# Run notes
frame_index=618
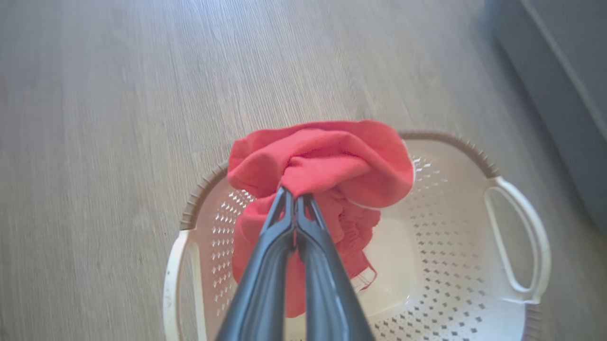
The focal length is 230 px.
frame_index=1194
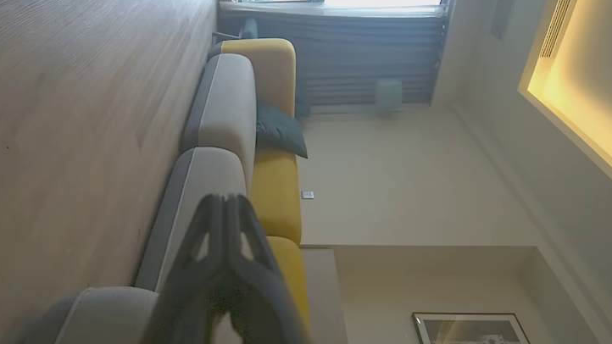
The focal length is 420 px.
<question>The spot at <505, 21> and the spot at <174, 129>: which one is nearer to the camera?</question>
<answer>The closer one is the spot at <174, 129>.</answer>
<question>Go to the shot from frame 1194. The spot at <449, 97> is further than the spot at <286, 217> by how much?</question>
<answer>Just about 175.8 cm.</answer>
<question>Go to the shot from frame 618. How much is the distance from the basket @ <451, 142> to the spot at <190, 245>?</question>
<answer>The distance is about 25.7 cm.</answer>
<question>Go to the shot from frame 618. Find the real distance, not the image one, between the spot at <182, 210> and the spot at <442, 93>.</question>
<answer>Best guess: 48.2 cm.</answer>
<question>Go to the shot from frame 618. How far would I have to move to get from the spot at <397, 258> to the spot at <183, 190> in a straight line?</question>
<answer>My estimate is 32.8 cm.</answer>
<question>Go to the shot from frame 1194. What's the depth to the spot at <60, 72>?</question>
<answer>Around 87.6 cm.</answer>
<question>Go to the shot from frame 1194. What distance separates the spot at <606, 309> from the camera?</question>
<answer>I'd estimate 243.8 cm.</answer>
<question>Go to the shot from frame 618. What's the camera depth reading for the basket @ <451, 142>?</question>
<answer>The camera is 22.6 cm from the basket @ <451, 142>.</answer>
